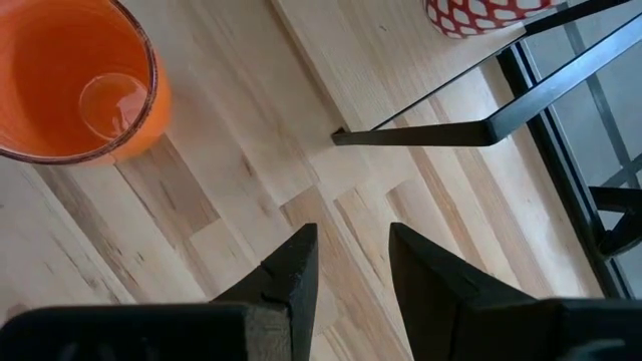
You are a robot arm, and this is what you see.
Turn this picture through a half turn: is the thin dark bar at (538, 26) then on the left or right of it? Left
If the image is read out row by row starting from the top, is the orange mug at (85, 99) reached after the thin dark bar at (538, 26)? Yes
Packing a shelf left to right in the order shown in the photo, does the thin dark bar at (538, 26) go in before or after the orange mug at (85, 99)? After
